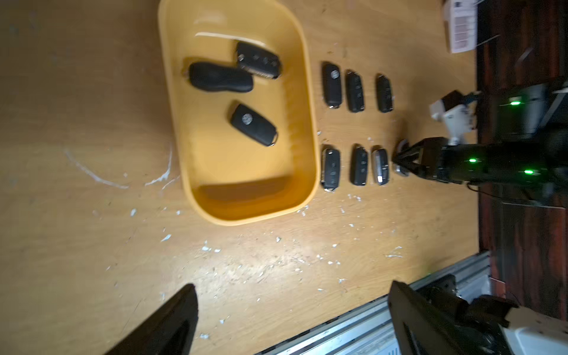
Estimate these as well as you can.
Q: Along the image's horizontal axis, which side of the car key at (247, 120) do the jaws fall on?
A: right
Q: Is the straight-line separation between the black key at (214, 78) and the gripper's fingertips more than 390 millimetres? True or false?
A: false
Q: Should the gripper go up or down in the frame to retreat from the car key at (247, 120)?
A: down
